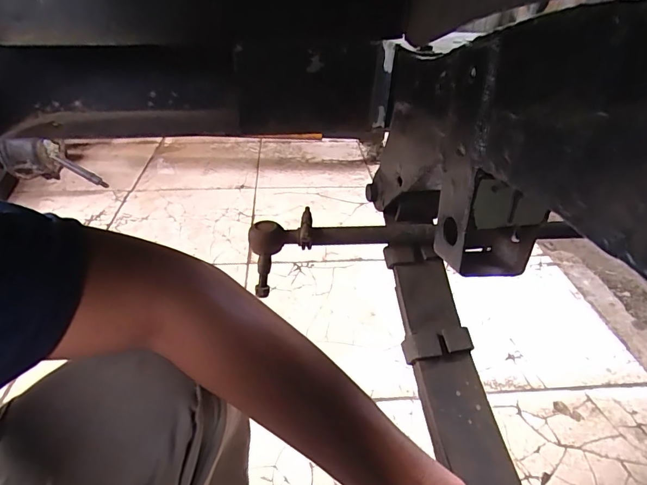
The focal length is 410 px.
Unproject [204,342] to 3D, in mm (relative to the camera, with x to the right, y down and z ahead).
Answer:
(-69, 58, 240)

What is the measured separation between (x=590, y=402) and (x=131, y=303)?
84.5 centimetres

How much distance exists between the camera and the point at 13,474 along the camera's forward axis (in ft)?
0.733

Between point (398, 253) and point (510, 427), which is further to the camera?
point (510, 427)

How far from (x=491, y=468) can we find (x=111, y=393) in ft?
1.151

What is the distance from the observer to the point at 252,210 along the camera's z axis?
126.7cm

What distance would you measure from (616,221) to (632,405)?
0.774m

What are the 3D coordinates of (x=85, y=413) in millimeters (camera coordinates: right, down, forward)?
(-132, 95, 230)

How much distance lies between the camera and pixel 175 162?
1.527 meters

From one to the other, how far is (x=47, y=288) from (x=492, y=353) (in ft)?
2.739

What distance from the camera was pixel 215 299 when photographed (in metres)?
0.254

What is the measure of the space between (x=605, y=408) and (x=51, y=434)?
0.868 m

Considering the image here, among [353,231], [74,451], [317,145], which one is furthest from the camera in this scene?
[317,145]

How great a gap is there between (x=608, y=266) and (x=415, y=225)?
866 mm

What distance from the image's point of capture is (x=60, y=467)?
0.734ft

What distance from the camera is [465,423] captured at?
1.364 ft

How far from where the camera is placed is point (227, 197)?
134.8 cm

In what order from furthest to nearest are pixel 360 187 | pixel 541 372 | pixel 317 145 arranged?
pixel 317 145
pixel 360 187
pixel 541 372

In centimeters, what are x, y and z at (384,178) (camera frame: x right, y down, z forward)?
(7.1, -7.4, 47.8)

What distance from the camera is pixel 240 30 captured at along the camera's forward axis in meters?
0.405

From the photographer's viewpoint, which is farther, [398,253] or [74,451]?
[398,253]

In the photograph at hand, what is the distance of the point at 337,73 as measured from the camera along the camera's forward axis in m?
0.441

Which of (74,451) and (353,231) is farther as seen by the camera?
(353,231)
